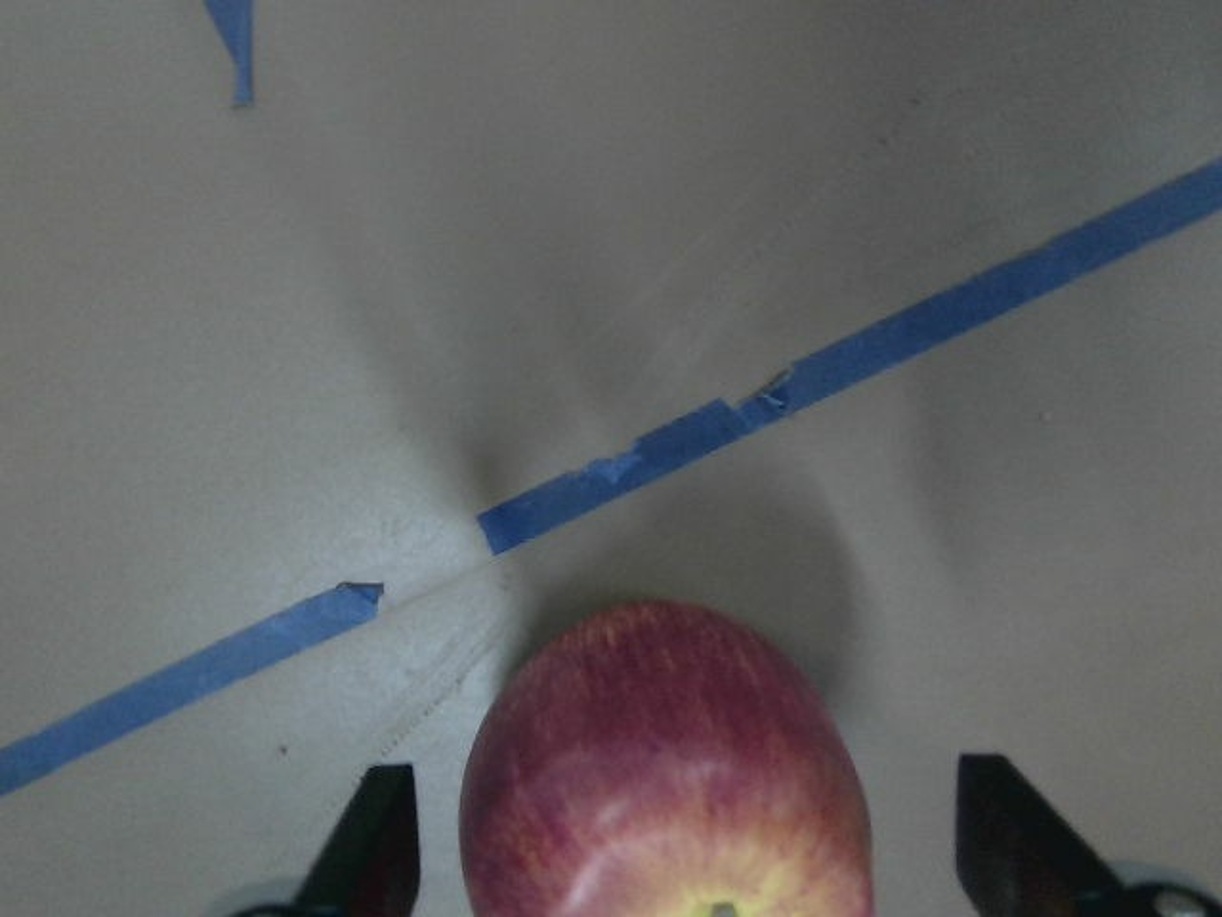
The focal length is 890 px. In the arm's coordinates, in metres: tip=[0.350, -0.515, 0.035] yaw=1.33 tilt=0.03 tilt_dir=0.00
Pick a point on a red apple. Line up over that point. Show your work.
Red apple: at (659, 772)
Spot straight below the gripper: (680, 778)
Error right in the picture ≈ -0.005 m
Error up in the picture ≈ 0.010 m
Picture right, in the arm's axes = (cos(yaw), sin(yaw)) = (cos(1.33), sin(1.33)) = (0.238, 0.971)
Picture up, in the arm's axes = (-sin(yaw), cos(yaw)) = (-0.971, 0.238)
Move = error right × picture right + error up × picture up = -0.005 × (0.238, 0.971) + 0.010 × (-0.971, 0.238) = (-0.011, -0.002) m
Target = tip + move = (0.350, -0.515) + (-0.011, -0.002) = (0.339, -0.517) m
Distance to move = √((-0.011)² + (-0.002)²) = 0.011 m
Already lined up (within 0.02 m)? 0.011 < 0.02, so yes
